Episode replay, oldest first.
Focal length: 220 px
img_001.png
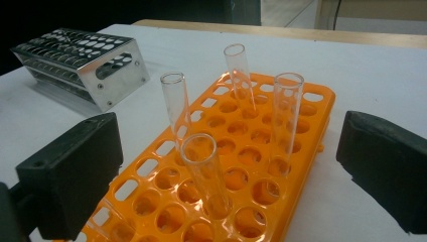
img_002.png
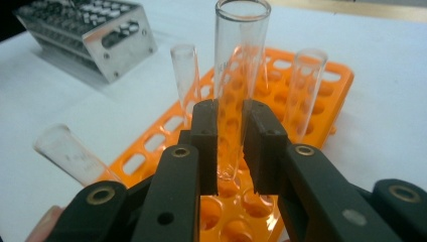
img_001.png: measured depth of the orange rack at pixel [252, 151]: 17.3 centimeters
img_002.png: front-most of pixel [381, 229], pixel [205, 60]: pixel [381, 229]
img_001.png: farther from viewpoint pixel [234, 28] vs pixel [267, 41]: pixel [234, 28]
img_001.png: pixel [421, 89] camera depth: 25.6 centimeters
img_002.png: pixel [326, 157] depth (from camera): 7.0 centimeters
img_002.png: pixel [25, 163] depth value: 24.3 centimeters
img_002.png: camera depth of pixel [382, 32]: 30.6 centimeters
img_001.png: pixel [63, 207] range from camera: 5.8 centimeters
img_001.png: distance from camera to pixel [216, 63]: 39.0 centimeters
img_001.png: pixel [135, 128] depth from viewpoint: 28.9 centimeters
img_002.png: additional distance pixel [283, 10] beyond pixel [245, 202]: 26.7 centimeters
